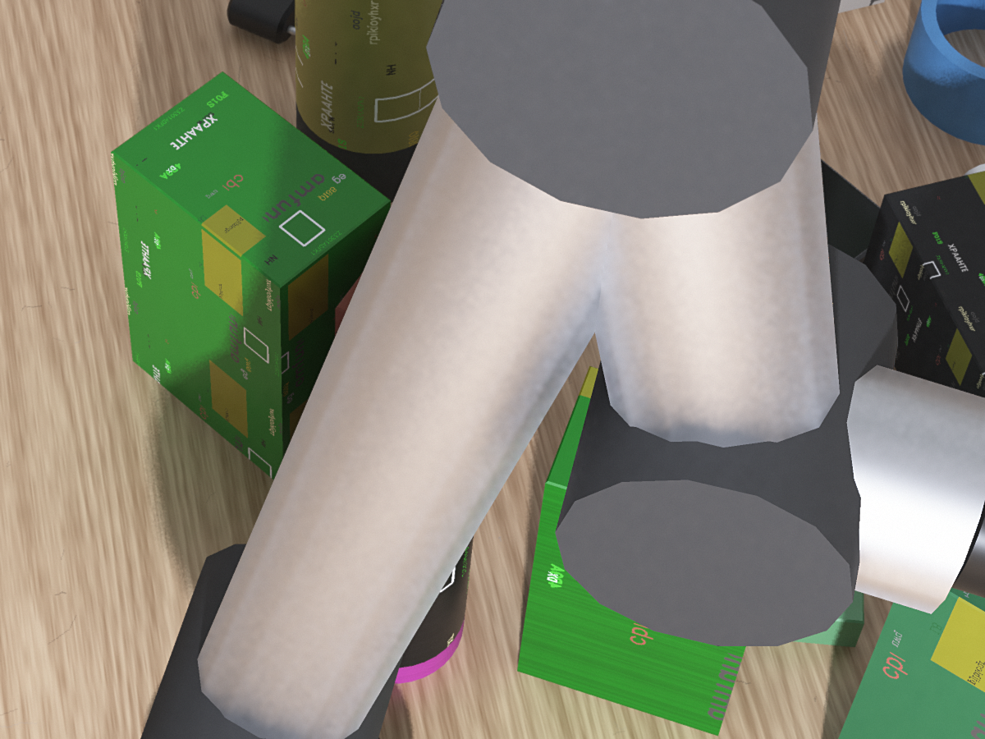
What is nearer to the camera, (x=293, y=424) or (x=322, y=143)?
(x=293, y=424)

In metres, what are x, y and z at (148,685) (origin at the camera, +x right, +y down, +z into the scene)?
(-0.151, 0.138, 1.054)

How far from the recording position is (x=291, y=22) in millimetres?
1268

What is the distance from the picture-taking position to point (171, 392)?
114.0cm

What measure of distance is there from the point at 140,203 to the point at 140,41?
0.26 m

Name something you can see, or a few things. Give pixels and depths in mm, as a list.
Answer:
- plug [264,18]: 1259 mm

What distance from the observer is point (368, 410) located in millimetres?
679

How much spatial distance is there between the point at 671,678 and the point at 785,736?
0.219 feet

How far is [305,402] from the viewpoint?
1076mm

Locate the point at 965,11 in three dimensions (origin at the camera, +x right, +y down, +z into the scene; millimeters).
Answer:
(256, -193, 1298)

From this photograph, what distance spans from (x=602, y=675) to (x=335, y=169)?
9.75 inches

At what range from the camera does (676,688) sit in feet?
3.39

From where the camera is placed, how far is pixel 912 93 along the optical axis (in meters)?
1.27

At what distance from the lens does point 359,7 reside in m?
1.10

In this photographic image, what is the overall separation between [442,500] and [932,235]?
48.7 centimetres

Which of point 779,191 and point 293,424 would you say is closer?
point 779,191

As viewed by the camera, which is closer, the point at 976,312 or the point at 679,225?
the point at 679,225

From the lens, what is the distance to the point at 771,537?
65.8 cm
